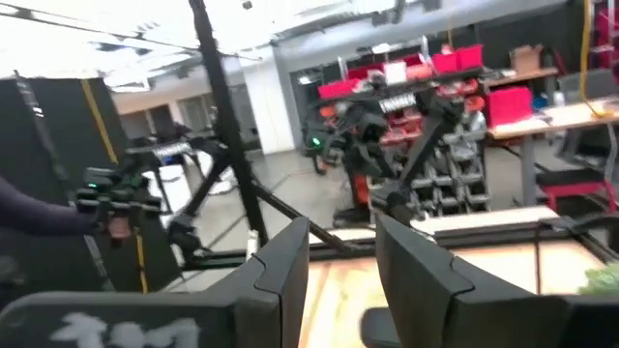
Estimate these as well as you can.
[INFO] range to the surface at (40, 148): 1.78 m.
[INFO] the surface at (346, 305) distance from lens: 0.62 m.
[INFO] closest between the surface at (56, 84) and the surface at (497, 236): The surface at (497, 236).
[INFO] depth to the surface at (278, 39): 4.93 m.
